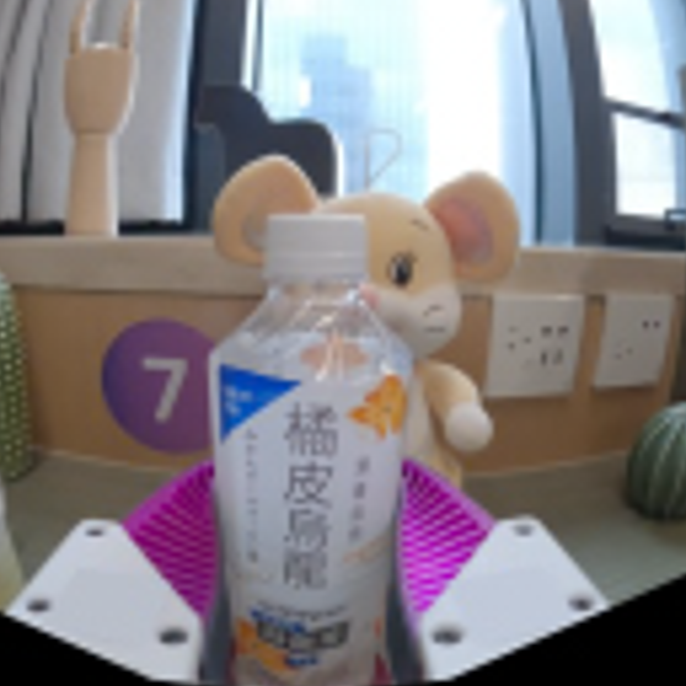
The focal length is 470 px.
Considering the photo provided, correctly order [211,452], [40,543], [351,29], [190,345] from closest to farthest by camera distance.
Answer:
1. [40,543]
2. [190,345]
3. [211,452]
4. [351,29]

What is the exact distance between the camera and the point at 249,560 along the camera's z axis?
11.3 centimetres

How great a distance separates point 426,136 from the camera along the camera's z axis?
0.94m

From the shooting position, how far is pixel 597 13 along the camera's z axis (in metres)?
0.85

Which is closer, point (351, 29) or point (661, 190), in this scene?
point (351, 29)

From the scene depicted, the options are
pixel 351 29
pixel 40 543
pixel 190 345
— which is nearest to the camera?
pixel 40 543

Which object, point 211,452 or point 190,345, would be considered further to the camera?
point 211,452

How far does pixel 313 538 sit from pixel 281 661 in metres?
0.06

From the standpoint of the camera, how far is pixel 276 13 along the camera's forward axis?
2.682ft

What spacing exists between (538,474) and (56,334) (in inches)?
17.73

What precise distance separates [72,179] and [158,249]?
0.578 feet

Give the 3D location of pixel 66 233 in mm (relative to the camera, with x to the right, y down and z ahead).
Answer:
(-278, -103, 405)

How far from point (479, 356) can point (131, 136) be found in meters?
0.59

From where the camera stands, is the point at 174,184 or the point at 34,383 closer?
the point at 34,383

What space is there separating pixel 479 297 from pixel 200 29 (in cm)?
74.7

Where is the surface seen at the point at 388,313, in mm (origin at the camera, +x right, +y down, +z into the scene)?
(25, -15, 251)

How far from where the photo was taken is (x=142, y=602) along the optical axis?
2.97 inches

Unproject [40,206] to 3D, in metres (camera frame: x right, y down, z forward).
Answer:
(-0.451, -0.191, 0.573)

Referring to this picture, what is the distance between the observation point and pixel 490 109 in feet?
3.12

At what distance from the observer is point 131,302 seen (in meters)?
0.34

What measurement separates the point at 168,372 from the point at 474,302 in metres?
0.25

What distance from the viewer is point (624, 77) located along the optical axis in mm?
887

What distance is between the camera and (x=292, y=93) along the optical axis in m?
0.87
